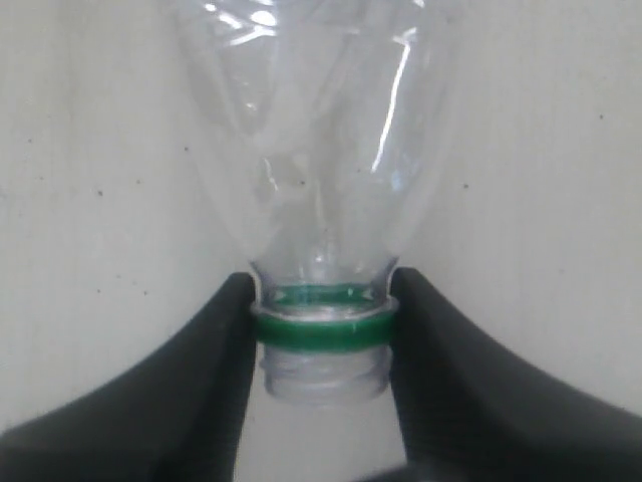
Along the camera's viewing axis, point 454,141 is 0.137 meters out.
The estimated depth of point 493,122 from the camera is 0.136 meters.
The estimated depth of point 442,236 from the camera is 0.136 meters.
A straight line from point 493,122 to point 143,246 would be 0.105 meters long.
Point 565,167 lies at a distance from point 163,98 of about 0.116 meters.
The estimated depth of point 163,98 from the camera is 0.148 meters.
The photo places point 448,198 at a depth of 0.137 meters.
